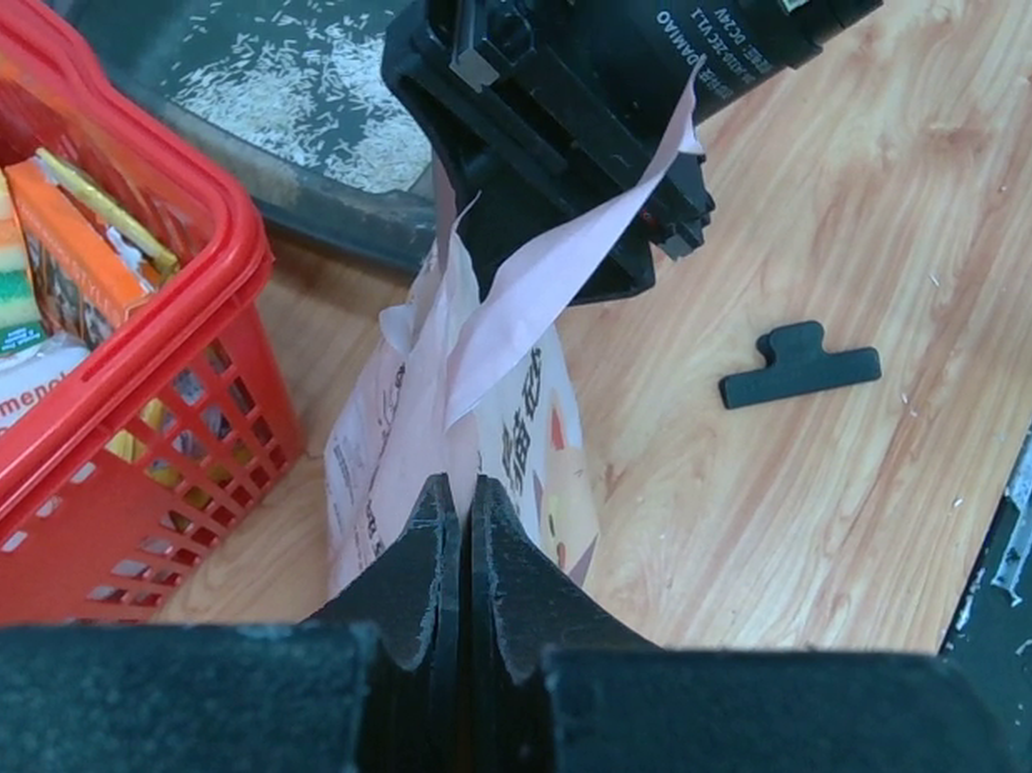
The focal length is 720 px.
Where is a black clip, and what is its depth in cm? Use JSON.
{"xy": [806, 370], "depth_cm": 44.5}
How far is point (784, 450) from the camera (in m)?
0.440
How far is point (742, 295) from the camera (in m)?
0.475
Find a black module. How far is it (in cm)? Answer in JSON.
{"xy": [536, 84], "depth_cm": 15.8}
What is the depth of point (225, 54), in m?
0.546
